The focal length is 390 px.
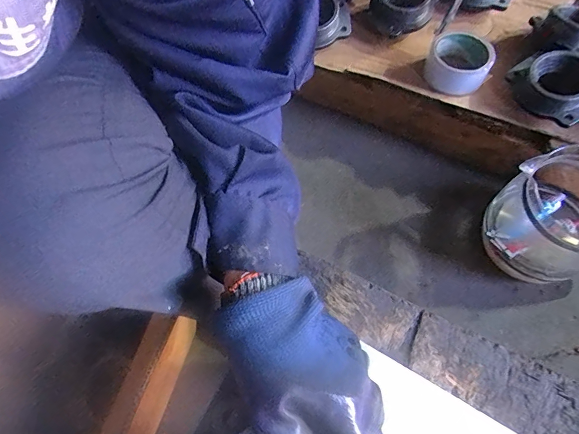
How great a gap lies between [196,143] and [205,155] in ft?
0.033

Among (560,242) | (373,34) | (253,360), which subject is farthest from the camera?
(373,34)

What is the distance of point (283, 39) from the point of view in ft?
0.857

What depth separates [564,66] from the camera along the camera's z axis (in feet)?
1.856

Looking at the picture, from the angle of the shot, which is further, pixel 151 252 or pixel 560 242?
pixel 560 242

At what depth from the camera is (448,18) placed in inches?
24.53

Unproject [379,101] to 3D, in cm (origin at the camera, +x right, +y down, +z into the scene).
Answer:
(15.8, -20.3, 68.7)

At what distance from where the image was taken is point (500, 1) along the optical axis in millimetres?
645

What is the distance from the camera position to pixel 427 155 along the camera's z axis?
0.704m

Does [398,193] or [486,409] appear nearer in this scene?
[486,409]

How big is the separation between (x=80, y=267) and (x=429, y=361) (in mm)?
270

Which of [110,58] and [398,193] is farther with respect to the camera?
[398,193]

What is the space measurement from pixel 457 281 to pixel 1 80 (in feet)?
2.028

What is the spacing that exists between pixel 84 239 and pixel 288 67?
165mm

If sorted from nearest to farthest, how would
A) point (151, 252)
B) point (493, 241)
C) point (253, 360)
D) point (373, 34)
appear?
1. point (151, 252)
2. point (253, 360)
3. point (493, 241)
4. point (373, 34)

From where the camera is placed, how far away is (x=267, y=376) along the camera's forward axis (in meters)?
0.228

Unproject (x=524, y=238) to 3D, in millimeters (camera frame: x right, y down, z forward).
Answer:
(324, 29, 540)

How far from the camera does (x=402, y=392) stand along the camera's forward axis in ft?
0.995

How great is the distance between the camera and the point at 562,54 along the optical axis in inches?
22.18

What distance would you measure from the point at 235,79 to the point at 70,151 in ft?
0.377

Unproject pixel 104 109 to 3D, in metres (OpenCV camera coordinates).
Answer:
(-0.097, -0.057, 0.207)

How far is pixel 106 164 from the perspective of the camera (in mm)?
187

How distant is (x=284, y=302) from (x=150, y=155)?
4.74 inches
